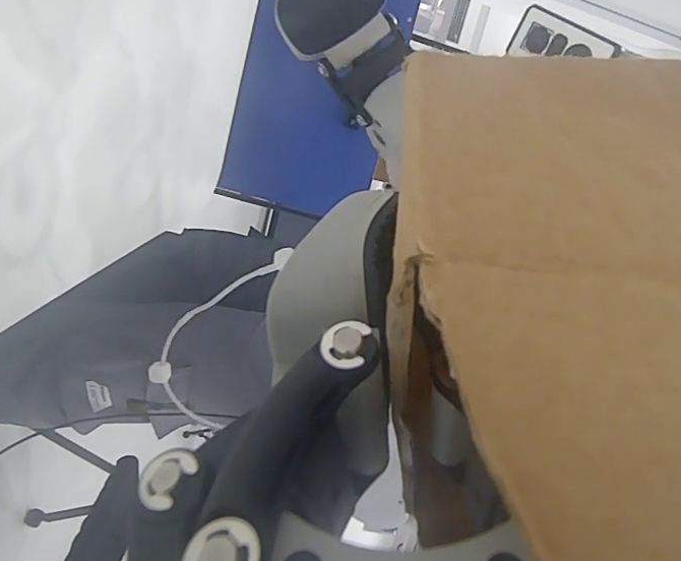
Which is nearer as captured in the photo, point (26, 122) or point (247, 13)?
point (26, 122)

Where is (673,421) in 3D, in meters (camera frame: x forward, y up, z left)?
(0.065, -0.021, -0.048)

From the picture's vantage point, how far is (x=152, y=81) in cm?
36.0

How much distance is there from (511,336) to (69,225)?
0.310m

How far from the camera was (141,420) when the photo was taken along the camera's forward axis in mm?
860

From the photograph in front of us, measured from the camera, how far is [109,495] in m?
1.415

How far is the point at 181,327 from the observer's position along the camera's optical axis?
82.8 cm

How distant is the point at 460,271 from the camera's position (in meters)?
0.084

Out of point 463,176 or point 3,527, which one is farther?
point 3,527

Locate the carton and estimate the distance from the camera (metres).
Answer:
[640,313], 0.076 metres

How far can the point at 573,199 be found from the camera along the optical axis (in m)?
0.093

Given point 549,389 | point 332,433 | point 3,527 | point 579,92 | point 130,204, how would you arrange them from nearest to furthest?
point 549,389, point 332,433, point 579,92, point 130,204, point 3,527

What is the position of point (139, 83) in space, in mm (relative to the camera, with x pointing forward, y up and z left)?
(344, 136, 139)

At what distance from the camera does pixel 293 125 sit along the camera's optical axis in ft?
2.176

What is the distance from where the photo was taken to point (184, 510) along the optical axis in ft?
0.251

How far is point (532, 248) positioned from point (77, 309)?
0.917 meters

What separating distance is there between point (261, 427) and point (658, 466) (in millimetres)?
59

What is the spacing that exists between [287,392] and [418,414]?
0.087 ft
